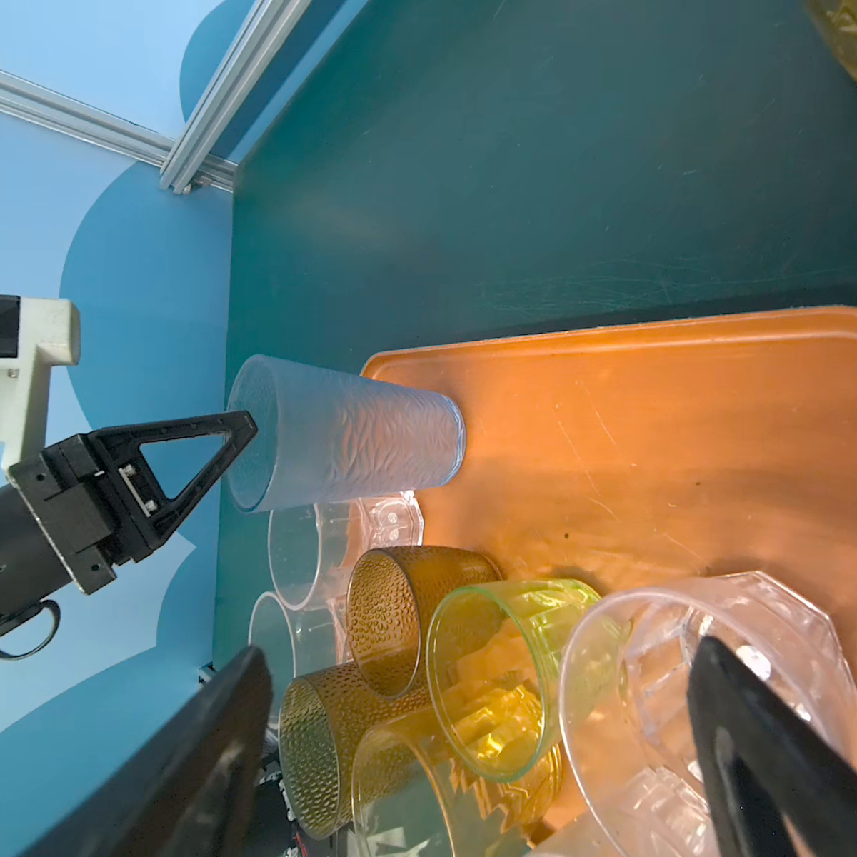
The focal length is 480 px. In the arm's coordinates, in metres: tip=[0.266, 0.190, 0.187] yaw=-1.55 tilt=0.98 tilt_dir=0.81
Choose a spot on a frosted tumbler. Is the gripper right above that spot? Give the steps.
Frosted tumbler: pixel (351, 435)
Where the gripper would land: (744, 561)
Offset right in the image: about -0.174 m
Offset up in the image: about 0.057 m
Image right, in the arm's axes = (cos(yaw), sin(yaw)) = (cos(-1.55), sin(-1.55)) = (0.021, -1.000)
Image up, in the arm's axes = (-sin(yaw), cos(yaw)) = (1.000, 0.021)
Move = offset right * image right + offset up * image up = -0.174 * (0.021, -1.000) + 0.057 * (1.000, 0.021) = (0.053, 0.175) m
Target = tip + move = (0.266, 0.190) + (0.053, 0.175) = (0.319, 0.365) m
Length of the move = sqrt(0.053^2 + 0.175^2) = 0.183 m
Lined up (within 0.02 m)? 0.183 >= 0.02, so no
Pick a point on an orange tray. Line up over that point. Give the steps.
Orange tray: pixel (723, 444)
Where the gripper would land: (744, 561)
Offset right in the image: about -0.005 m
Offset up in the image: about 0.048 m
Image right, in the arm's axes = (cos(yaw), sin(yaw)) = (cos(-1.55), sin(-1.55)) = (0.021, -1.000)
Image up, in the arm's axes = (-sin(yaw), cos(yaw)) = (1.000, 0.021)
Move = offset right * image right + offset up * image up = -0.005 * (0.021, -1.000) + 0.048 * (1.000, 0.021) = (0.048, 0.006) m
Target = tip + move = (0.266, 0.190) + (0.048, 0.006) = (0.314, 0.196) m
Length of the move = sqrt(0.048^2 + 0.006^2) = 0.048 m
Lined up already (within 0.02 m)? 0.048 >= 0.02, so no
